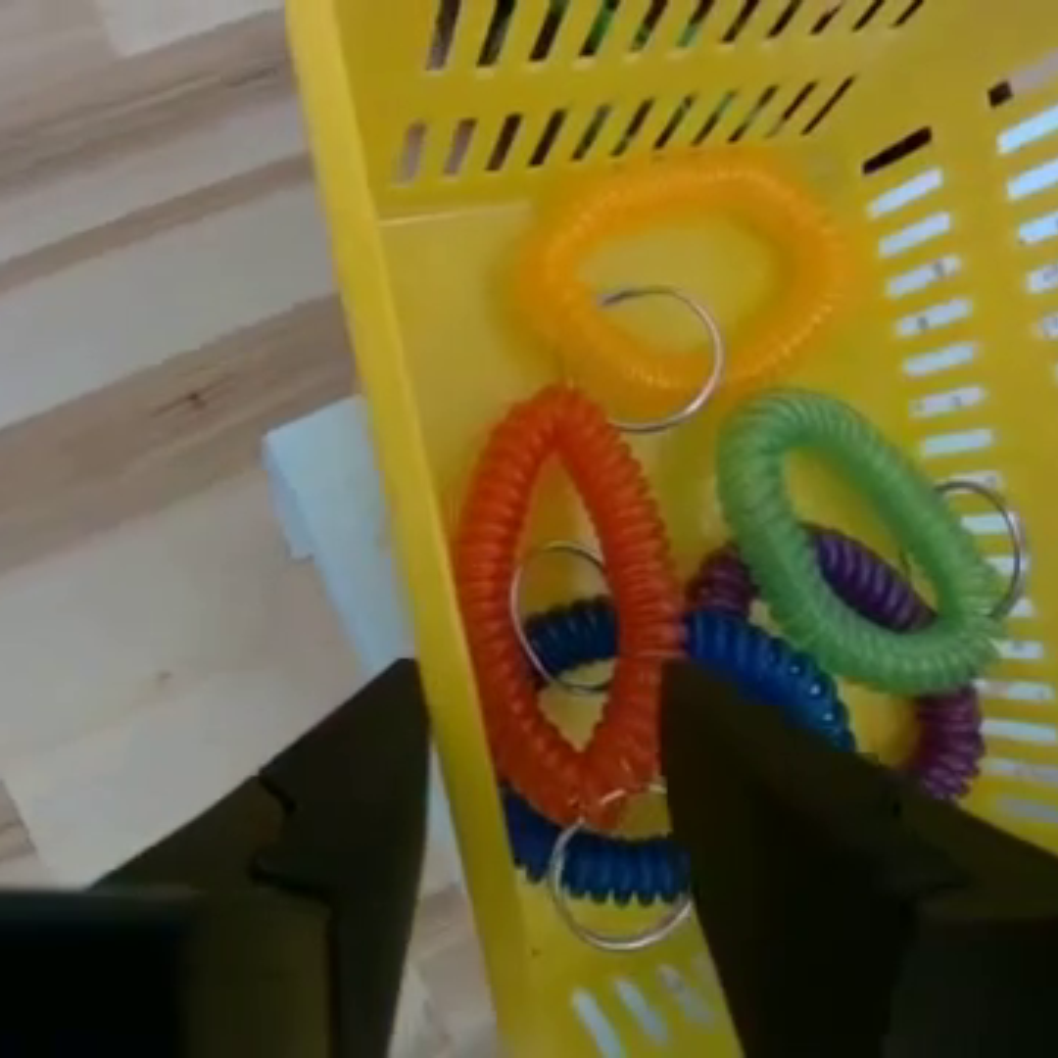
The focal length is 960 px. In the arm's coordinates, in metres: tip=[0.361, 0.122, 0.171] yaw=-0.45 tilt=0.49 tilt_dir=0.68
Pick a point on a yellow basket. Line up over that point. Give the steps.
Yellow basket: at (1047, 348)
Going straight down, the gripper lands at: (494, 681)
Offset right in the picture ≈ 0.083 m
Offset up in the picture ≈ 0.050 m
Picture right, in the arm's axes = (cos(yaw), sin(yaw)) = (cos(-0.45), sin(-0.45)) = (0.900, -0.435)
Picture up, in the arm's axes = (-sin(yaw), cos(yaw)) = (0.435, 0.900)
Move = offset right × picture right + offset up × picture up = 0.083 × (0.900, -0.435) + 0.050 × (0.435, 0.900) = (0.096, 0.009) m
Target = tip + move = (0.361, 0.122) + (0.096, 0.009) = (0.457, 0.131) m
Distance to move = √(0.096² + 0.009²) = 0.096 m
Lined up before moving (within 0.02 m)? 0.096 ≥ 0.02, so no
